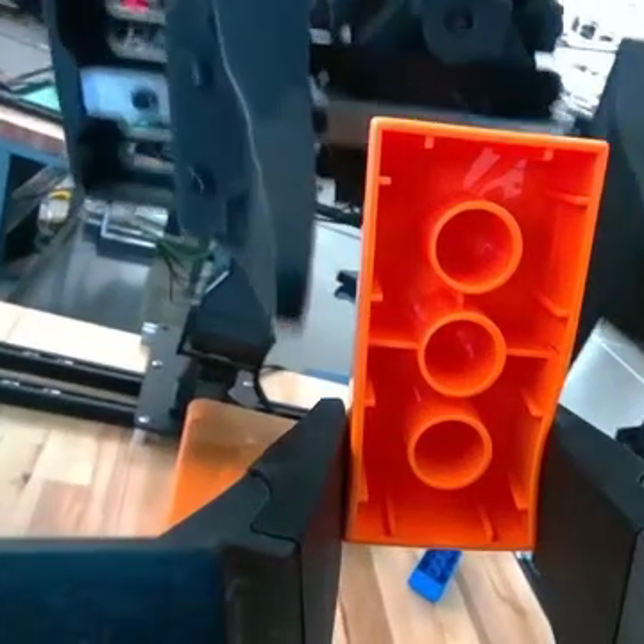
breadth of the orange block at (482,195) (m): 0.032
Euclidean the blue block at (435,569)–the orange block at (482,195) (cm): 52.0
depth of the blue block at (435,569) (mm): 543
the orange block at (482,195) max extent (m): 0.066
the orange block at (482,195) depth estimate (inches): 3.4
